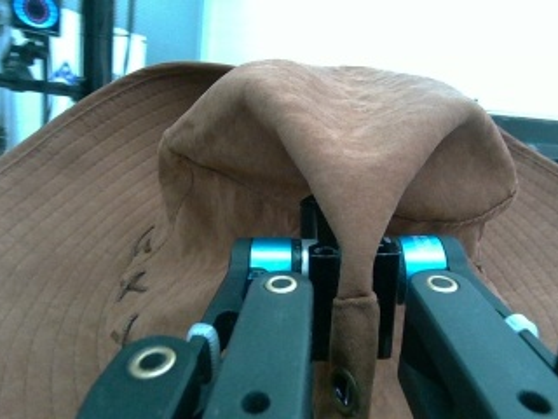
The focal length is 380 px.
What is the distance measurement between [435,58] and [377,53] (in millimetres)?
411

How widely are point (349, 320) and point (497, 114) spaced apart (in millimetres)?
1838

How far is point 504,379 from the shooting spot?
5.0 cm

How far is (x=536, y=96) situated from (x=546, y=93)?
0.058 m

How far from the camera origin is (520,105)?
2.365 meters

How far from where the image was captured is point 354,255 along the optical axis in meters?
0.080

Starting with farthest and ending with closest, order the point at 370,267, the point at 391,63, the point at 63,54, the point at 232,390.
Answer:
the point at 391,63 > the point at 63,54 > the point at 370,267 > the point at 232,390

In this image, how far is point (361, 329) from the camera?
79 millimetres

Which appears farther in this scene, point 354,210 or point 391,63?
point 391,63

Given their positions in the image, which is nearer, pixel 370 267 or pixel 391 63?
pixel 370 267

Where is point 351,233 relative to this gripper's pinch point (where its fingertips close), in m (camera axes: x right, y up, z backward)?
(0.001, 0.001, 0.031)

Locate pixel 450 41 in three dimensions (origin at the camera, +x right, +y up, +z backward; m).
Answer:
(1.168, 1.143, -2.501)

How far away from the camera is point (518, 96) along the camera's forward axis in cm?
236.1

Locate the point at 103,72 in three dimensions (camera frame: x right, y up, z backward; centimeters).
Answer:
(-61.9, 48.6, -137.0)

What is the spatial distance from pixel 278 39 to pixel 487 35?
155.2 cm

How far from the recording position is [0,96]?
5.501ft

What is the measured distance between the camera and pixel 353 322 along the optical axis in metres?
0.079

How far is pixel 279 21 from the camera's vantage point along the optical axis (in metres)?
3.036

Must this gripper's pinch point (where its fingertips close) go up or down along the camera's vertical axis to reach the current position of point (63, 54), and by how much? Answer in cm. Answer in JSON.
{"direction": "up", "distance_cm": 52.5}

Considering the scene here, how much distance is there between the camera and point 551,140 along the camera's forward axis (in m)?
1.495

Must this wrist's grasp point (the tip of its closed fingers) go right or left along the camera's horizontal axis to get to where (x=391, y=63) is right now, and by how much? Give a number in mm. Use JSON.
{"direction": "right", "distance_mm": 807}

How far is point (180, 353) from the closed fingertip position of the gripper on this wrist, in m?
0.064

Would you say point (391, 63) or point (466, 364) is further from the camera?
point (391, 63)

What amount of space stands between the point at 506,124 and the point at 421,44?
1.283 metres

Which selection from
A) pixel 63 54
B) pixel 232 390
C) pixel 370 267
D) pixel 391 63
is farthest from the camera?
pixel 391 63

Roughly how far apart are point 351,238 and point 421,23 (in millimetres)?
2964

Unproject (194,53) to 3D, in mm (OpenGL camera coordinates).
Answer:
(-703, 1309, -3205)
